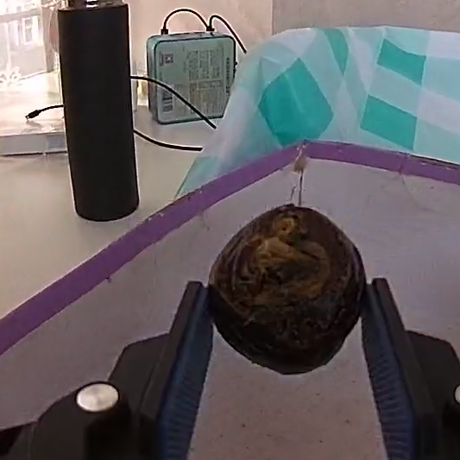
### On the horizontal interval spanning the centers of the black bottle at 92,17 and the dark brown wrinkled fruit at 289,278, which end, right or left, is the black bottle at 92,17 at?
left

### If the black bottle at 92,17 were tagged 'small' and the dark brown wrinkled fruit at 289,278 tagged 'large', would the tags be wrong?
yes

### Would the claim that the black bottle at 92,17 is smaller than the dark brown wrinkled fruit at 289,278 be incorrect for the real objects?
yes

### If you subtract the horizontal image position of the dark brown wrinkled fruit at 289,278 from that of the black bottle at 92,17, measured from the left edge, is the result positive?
no

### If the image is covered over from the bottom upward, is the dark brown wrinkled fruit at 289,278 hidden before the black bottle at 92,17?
yes

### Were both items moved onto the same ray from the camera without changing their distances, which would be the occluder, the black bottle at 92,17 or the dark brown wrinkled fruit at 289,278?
the dark brown wrinkled fruit

